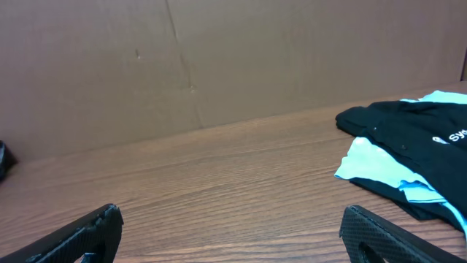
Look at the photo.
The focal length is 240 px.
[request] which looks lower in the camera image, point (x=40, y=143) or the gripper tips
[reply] the gripper tips
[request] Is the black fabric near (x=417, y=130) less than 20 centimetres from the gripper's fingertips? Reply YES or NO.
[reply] NO
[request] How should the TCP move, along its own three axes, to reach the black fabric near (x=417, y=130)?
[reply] 30.7 centimetres right, then 9.0 centimetres down, then 28.4 centimetres forward
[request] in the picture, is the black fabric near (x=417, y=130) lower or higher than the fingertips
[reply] higher
